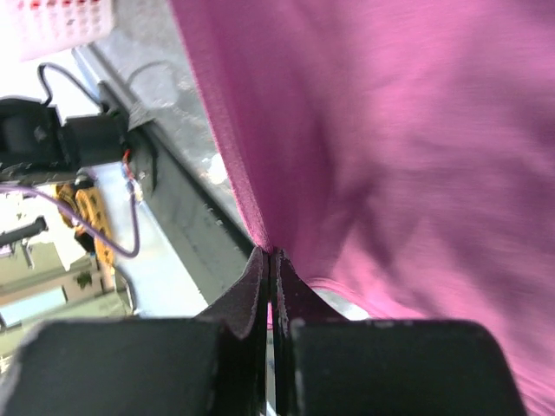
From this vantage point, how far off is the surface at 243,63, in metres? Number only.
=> 0.165
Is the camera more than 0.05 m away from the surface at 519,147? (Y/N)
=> Y
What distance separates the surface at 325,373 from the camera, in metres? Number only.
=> 0.031
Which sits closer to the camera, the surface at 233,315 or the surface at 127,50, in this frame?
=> surface at 233,315
